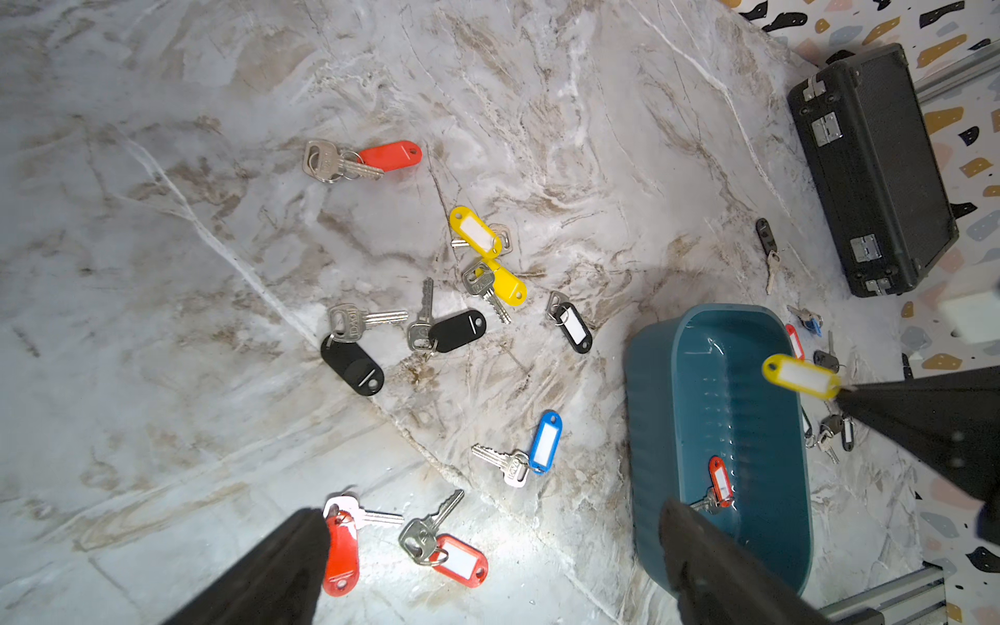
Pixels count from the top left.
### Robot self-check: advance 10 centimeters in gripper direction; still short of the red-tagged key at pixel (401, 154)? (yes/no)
Yes.

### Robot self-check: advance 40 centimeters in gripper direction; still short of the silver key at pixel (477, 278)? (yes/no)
No.

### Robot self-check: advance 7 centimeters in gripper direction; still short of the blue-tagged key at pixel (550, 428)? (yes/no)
Yes.

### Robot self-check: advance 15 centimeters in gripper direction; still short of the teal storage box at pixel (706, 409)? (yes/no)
Yes.

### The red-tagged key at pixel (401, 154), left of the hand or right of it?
For the red-tagged key at pixel (401, 154), it's left.

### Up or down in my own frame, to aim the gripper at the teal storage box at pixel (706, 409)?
You'd move down.

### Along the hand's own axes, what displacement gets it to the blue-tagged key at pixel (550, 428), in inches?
It's 1.8 inches to the right, 4.5 inches down and 6.4 inches forward in the gripper's frame.

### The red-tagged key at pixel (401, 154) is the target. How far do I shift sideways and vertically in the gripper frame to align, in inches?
To center the red-tagged key at pixel (401, 154) on the tool axis, the gripper moves 2.7 inches to the left and 3.0 inches up.

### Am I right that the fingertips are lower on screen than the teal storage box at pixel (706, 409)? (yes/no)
Yes.

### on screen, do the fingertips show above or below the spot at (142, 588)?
The fingertips appear above the spot at (142, 588) in the picture.

